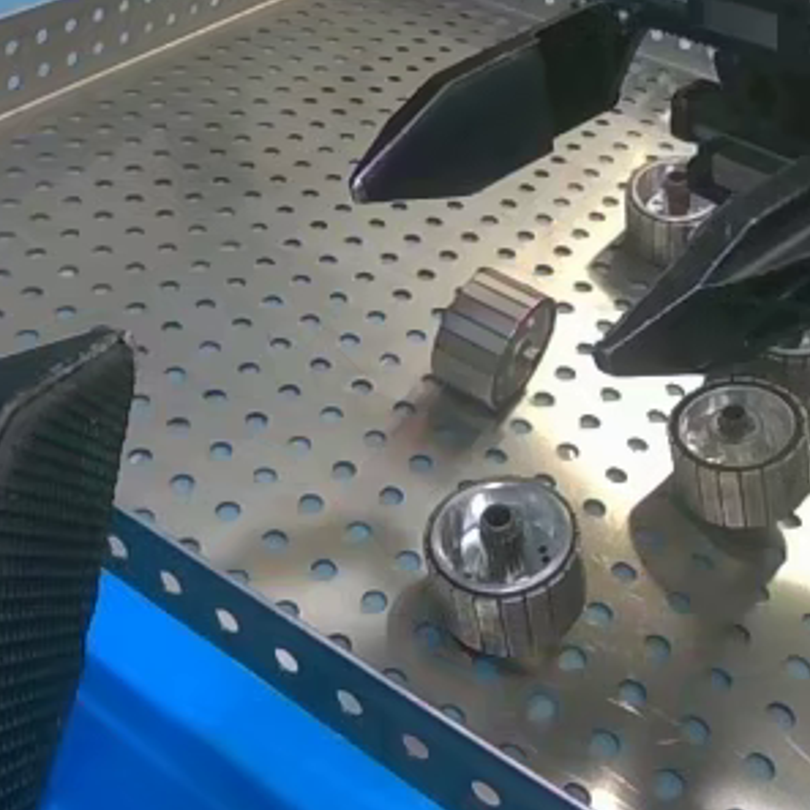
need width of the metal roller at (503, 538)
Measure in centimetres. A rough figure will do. My estimate is 3 cm.
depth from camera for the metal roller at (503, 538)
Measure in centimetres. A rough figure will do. Around 24 cm.
